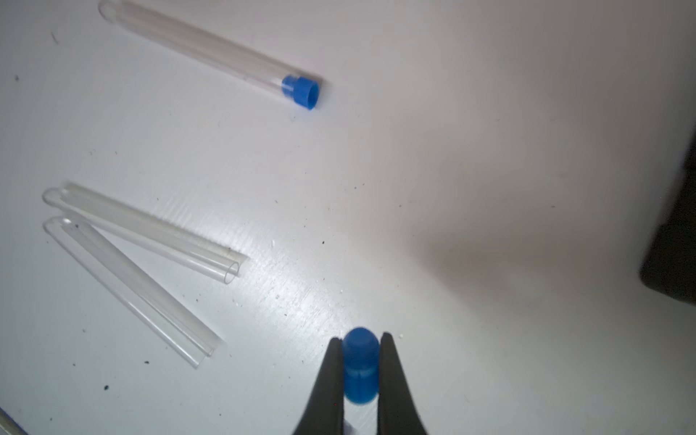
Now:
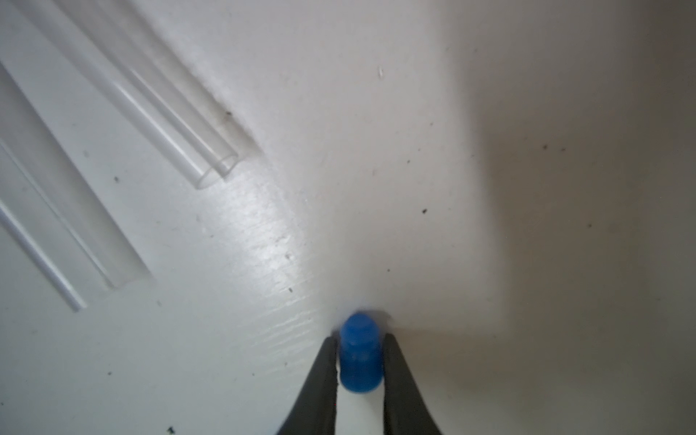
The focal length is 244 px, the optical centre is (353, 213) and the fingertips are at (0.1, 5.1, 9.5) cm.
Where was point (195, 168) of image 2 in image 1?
[218, 274]
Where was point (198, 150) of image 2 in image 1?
[214, 265]
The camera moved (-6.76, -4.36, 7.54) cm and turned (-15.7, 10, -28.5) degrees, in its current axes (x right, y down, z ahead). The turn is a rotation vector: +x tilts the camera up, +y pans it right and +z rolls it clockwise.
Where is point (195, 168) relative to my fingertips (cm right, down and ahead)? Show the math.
Same point in image 1: (218, 274)
Lens distortion: small, but non-square pixels can throw off triangulation
Depth ≈ 7.8 cm
Right of the camera = (x − centre x) × depth ÷ focal length = (195 − 353) × 7.8 ÷ 244 = -5.1 cm
Down from the camera = (y − centre y) × depth ÷ focal length = (168 − 213) × 7.8 ÷ 244 = -1.4 cm
From the fingertips = (right, down, depth) − fingertips = (-5.1, -1.4, 7.8) − (0.1, 5.1, 9.5) = (-5.2, -6.5, -1.7) cm
Between the fingers? no
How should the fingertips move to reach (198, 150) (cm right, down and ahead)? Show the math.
Same point in image 1: (214, 265)
Lens distortion: small, but non-square pixels can throw off triangulation
Depth ≈ 7.7 cm
Right of the camera ≈ -4.9 cm
Down from the camera ≈ -1.8 cm
From the fingertips = (right, down, depth) − fingertips = (-4.9, -1.8, 7.7) − (0.1, 5.1, 9.5) = (-5.0, -6.9, -1.8) cm
Between the fingers? no
